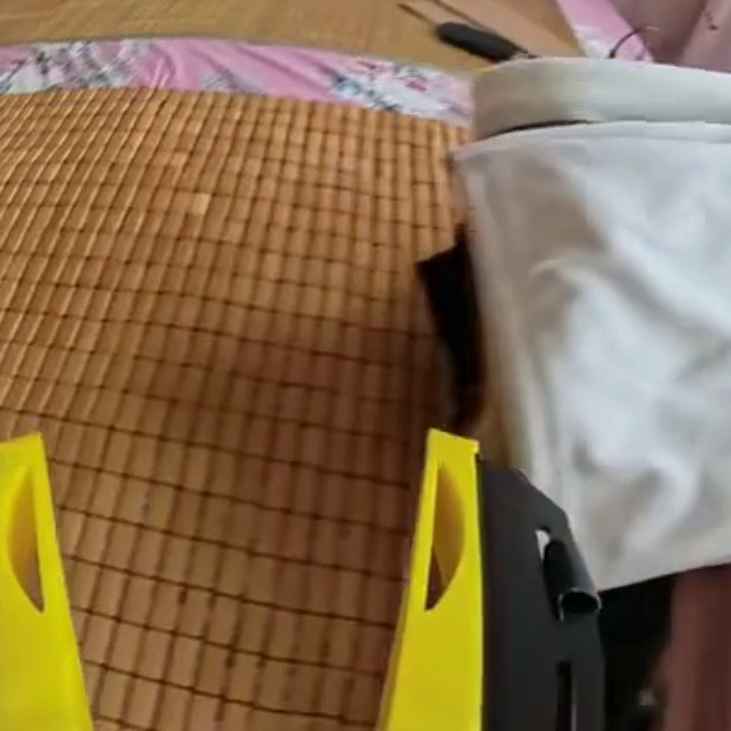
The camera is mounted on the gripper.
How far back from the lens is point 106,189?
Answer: ~571 mm
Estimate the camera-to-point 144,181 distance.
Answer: ~586 mm
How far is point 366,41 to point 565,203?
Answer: ~798 mm
